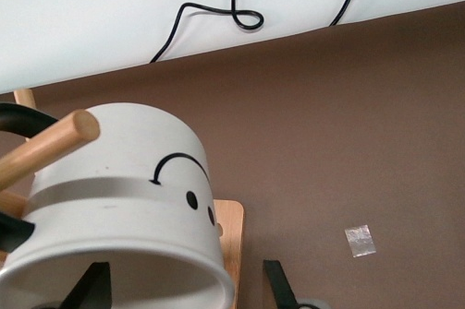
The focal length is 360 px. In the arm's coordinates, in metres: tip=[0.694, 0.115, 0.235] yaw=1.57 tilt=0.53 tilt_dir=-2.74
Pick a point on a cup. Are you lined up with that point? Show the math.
Cup: pixel (127, 202)
Where the gripper would land: (193, 277)
Gap right in the picture: about -0.008 m
Gap up in the picture: about 0.024 m
Picture right, in the arm's axes = (cos(yaw), sin(yaw)) = (cos(1.57), sin(1.57)) = (0.001, 1.000)
Picture up, in the arm's axes = (-sin(yaw), cos(yaw)) = (-1.000, 0.001)
Move = gap right * picture right + gap up * picture up = -0.008 * (0.001, 1.000) + 0.024 * (-1.000, 0.001) = (-0.024, -0.008) m
Goal = tip + move = (0.694, 0.115) + (-0.024, -0.008) = (0.670, 0.107) m
Length of the move = sqrt((-0.024)^2 + (-0.008)^2) = 0.025 m
Lined up (within 0.02 m)? 0.025 >= 0.02, so no
